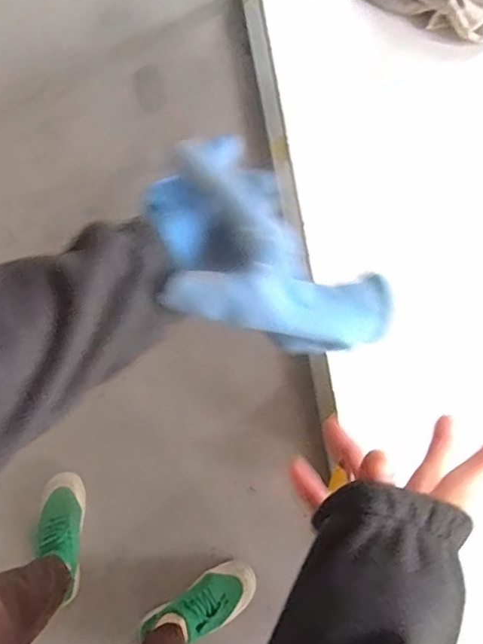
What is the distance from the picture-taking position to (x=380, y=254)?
655 mm

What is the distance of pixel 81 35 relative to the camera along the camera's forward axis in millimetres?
1517

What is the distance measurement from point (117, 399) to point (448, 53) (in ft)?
3.08

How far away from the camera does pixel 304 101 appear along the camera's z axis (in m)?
0.55

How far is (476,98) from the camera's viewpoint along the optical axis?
571 mm

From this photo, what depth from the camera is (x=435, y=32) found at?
1.830ft

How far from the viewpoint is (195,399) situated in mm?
1216

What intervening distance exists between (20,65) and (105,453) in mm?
1139

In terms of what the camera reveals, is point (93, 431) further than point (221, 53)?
No

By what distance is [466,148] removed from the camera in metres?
0.60

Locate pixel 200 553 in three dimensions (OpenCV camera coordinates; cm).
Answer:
(-9.1, 51.0, 119.1)

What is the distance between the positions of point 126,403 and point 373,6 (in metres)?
0.93

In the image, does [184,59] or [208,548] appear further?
[184,59]

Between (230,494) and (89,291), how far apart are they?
3.235 ft

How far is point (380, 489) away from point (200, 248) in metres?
0.18

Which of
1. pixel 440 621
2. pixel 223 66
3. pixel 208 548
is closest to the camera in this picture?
pixel 440 621

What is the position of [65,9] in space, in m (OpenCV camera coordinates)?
(-0.538, -0.957, 1.544)

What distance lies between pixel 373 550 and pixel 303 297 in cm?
15.2

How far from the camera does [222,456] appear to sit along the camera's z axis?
122.1cm

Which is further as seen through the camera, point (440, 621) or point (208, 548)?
point (208, 548)

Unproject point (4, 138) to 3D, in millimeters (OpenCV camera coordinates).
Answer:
(-651, -504, 1396)

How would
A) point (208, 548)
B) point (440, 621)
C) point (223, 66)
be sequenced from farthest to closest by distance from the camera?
1. point (223, 66)
2. point (208, 548)
3. point (440, 621)

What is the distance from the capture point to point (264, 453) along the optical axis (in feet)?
3.97
